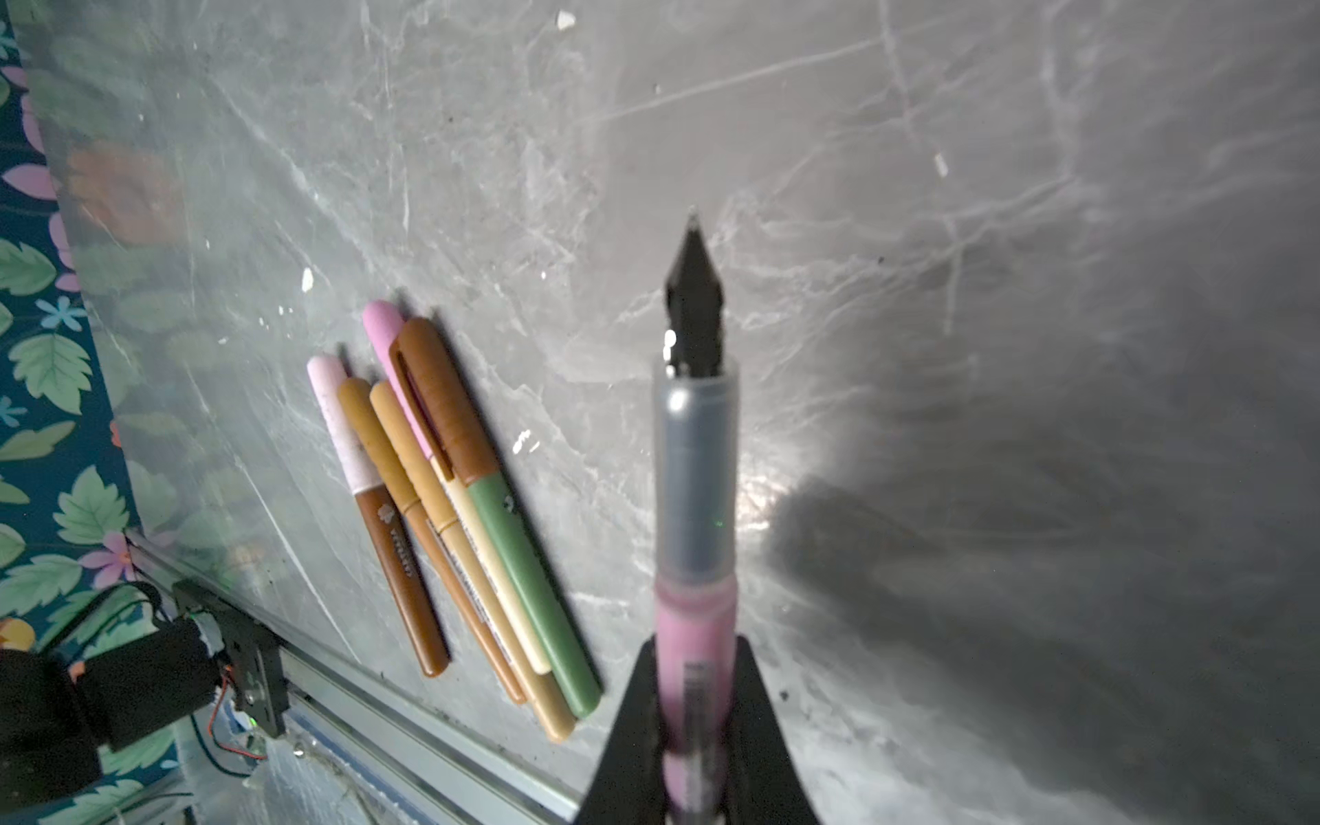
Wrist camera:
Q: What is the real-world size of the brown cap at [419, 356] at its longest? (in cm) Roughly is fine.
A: It comes to about 6 cm.
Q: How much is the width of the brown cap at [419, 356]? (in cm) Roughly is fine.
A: Maybe 2 cm.
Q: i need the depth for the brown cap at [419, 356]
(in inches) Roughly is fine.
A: Depth: 6 in.
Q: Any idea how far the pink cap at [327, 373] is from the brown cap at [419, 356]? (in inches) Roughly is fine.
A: Roughly 3 in in a straight line.
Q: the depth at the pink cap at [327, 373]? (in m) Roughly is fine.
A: About 0.20 m.
